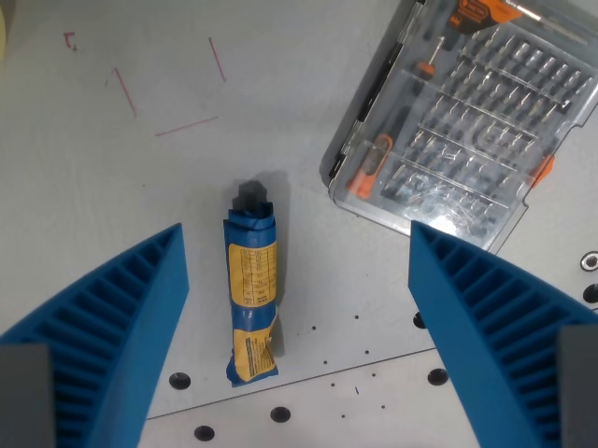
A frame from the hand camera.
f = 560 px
depth from camera for the surface at (418, 90)
Answer in m. Tell me briefly. I'd say 0.364 m.
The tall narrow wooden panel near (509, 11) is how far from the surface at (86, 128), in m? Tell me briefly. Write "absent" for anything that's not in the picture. absent
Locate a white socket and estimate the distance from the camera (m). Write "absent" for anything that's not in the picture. absent
Depth reading at the grey table near (112, 196), in m? Tell me briefly. Write "absent" for anything that's not in the picture. The grey table near (112, 196) sits about 0.406 m away.
Point to a blue bag. Write "absent" for anything that's not in the picture. (252, 299)
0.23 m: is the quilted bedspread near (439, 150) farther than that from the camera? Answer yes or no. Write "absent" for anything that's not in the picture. absent
I'd like the distance from the camera to the surface at (219, 167). Answer in m. Tell me briefly. The surface at (219, 167) sits about 0.399 m away.
